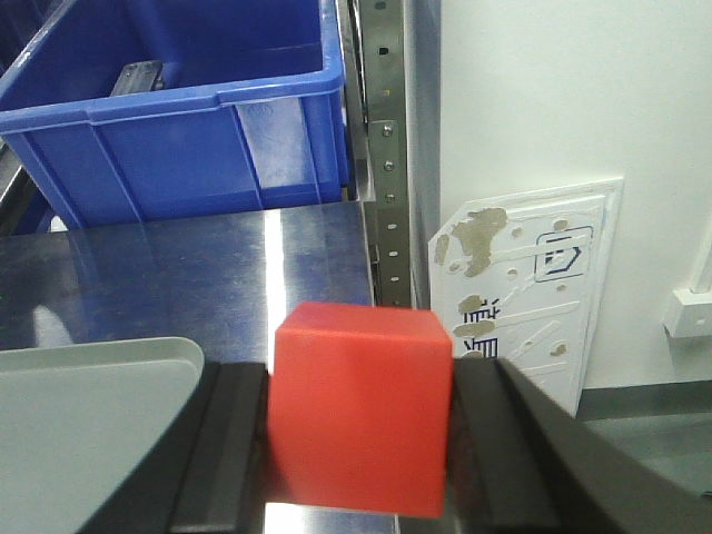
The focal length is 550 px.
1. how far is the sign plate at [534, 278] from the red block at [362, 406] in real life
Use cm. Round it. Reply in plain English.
Straight-line distance, the red block at [362, 406] to the sign plate at [534, 278]: 92 centimeters.
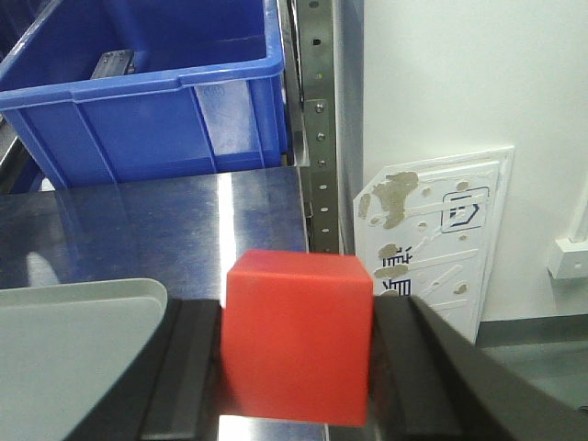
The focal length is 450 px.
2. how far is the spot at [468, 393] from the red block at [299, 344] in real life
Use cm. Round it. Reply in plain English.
Straight-line distance, the red block at [299, 344] to the spot at [468, 393]: 4 centimeters.
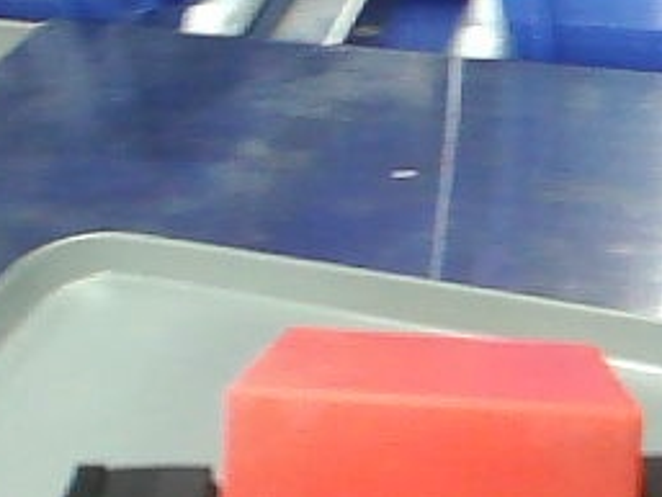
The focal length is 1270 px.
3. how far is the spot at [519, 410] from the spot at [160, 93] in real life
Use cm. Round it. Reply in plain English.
Straight-line distance, the spot at [160, 93] to the spot at [519, 410]: 56 centimeters.
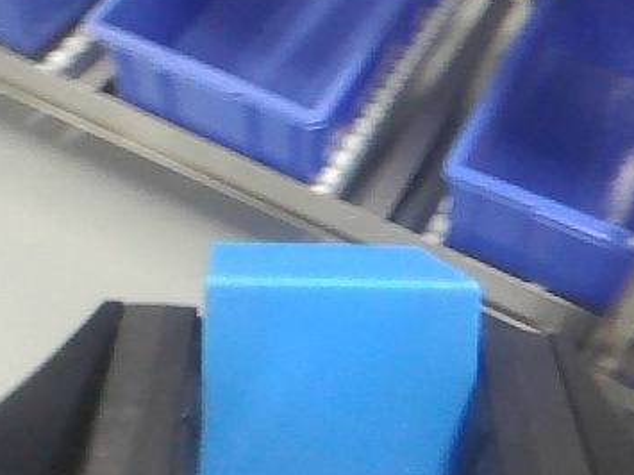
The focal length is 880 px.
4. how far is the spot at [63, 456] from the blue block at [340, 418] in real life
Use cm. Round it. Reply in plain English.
Straight-line distance, the blue block at [340, 418] to the spot at [63, 456]: 4 centimeters.
